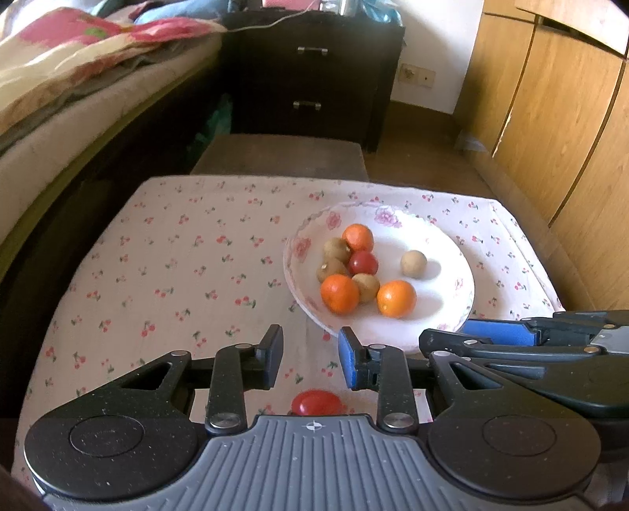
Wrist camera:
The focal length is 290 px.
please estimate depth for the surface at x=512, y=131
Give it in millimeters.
Maybe 807 millimeters.
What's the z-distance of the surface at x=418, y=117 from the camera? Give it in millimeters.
Roughly 1229 millimeters from the viewpoint.
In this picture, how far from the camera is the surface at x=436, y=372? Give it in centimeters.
That's 8.6 centimeters.
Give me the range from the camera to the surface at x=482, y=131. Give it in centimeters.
I'd say 99.6 centimeters.
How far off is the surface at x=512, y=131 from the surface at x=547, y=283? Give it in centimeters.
About 82.0 centimeters.
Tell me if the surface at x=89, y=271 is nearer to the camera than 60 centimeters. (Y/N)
Y
